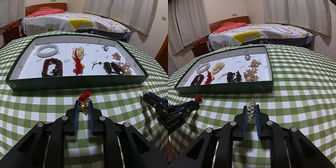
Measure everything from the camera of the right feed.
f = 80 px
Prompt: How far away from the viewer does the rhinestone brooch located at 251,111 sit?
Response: ~11.1 centimetres

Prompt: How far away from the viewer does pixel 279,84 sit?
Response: ~17.8 centimetres

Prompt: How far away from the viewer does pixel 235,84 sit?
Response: ~14.8 centimetres

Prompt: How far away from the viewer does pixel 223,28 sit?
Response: ~159.2 centimetres

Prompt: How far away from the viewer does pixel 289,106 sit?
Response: ~13.4 centimetres

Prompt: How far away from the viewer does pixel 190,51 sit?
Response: ~172.1 centimetres

